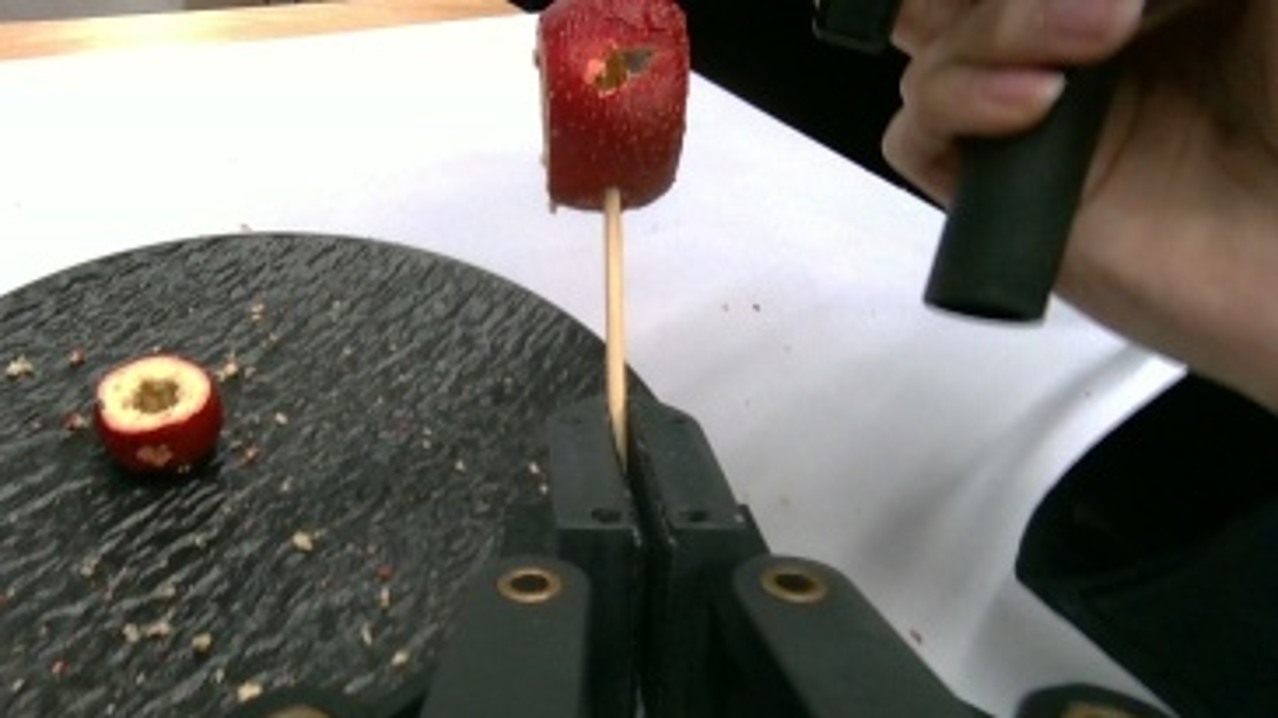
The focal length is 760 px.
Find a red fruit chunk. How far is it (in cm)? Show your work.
Location: (159, 411)
Opposite edges: (159, 355), (159, 471)
Apparent span = 471 - 355 = 116 px
Real span ≈ 3.1 cm
Depth = focal length · real span / apparent span = 760 · 3.1 / 116 = 20.3 cm
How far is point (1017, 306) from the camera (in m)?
0.151
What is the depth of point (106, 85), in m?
0.345
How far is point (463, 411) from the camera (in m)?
0.230
